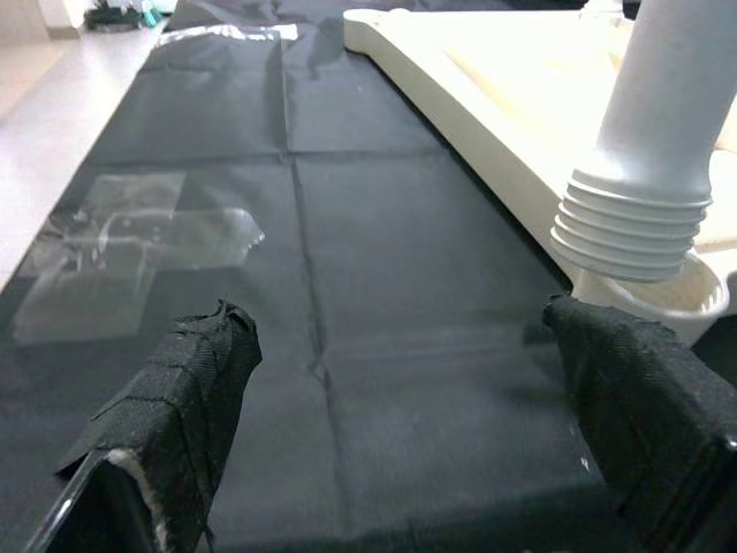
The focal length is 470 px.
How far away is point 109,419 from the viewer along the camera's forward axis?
63 mm

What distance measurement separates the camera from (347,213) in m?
0.306

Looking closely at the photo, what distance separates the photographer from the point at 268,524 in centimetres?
15.7

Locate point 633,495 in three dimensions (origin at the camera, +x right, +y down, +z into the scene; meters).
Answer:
(0.041, 0.034, 0.075)

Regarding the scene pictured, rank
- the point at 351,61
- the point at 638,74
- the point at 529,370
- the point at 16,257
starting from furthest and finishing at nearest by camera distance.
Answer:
the point at 351,61, the point at 16,257, the point at 529,370, the point at 638,74

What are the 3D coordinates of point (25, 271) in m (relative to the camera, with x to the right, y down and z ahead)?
(-0.181, -0.005, 0.245)

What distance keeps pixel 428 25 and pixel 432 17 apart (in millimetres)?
38

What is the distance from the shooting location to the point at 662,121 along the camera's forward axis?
166mm

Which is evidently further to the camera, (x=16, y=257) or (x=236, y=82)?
(x=236, y=82)

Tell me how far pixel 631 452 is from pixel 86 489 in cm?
7.7

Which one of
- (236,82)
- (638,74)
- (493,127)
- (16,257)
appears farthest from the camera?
(236,82)

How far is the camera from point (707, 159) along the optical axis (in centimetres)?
17.1

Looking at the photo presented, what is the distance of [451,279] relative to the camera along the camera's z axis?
0.261 metres

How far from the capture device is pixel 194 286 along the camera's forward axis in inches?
9.62

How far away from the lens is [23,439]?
0.570 feet

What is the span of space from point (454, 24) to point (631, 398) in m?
0.608

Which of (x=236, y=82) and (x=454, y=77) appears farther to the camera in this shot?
(x=236, y=82)

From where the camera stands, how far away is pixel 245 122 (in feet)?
1.333

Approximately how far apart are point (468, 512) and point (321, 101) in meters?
0.388

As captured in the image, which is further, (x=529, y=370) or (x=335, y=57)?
(x=335, y=57)

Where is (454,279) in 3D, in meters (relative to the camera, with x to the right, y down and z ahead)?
(0.044, 0.000, 0.261)

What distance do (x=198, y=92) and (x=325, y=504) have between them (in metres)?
0.418

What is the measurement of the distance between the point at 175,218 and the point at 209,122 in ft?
0.487
